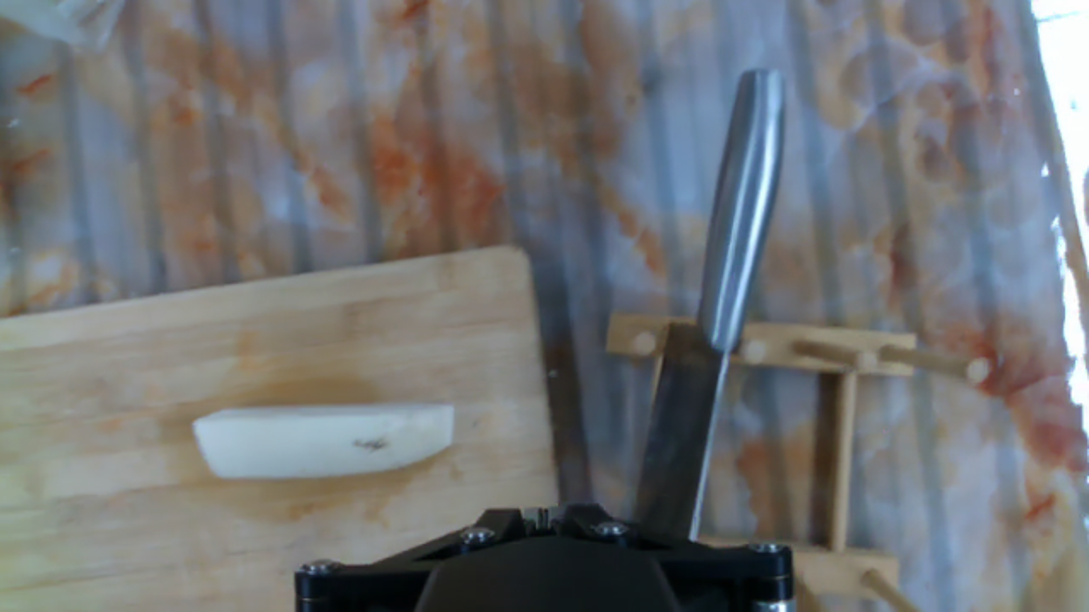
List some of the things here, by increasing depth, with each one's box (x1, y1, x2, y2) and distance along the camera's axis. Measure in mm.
knife with metal handle: [633, 70, 784, 541]; 339 mm
white vegetable piece: [194, 405, 454, 479]; 371 mm
wooden rack: [607, 313, 990, 612]; 395 mm
wooden cutting board: [0, 248, 556, 612]; 407 mm

